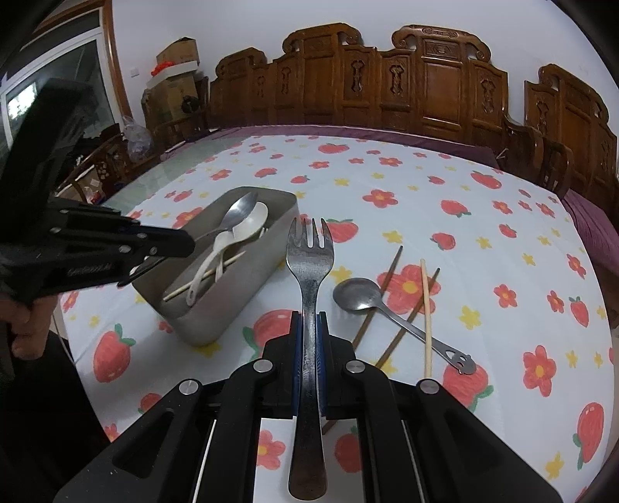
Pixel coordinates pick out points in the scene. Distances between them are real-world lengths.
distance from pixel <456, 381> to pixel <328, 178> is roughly 39.2 cm
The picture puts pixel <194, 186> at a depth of 50.8 cm.
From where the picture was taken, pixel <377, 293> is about 22.4 cm away.
